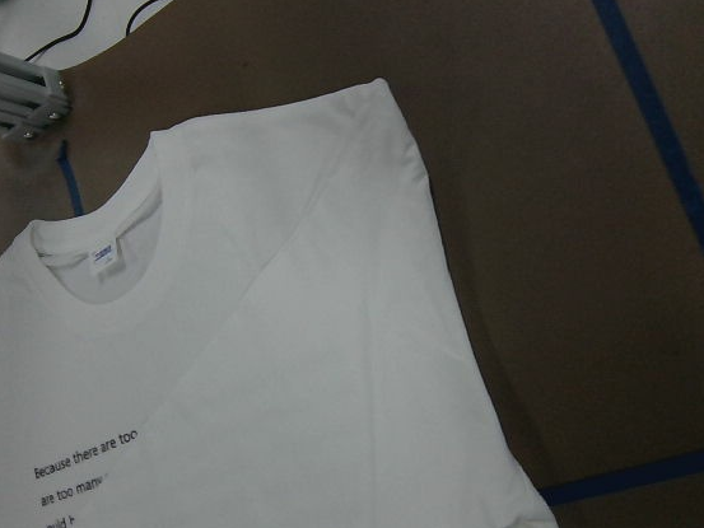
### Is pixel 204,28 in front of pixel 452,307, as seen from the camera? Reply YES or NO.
NO

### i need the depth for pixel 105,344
46.4 cm

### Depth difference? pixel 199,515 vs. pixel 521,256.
9.1 cm

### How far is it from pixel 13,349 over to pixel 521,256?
43.6 cm

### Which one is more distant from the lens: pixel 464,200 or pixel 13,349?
pixel 13,349

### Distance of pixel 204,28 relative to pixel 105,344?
25.2 cm

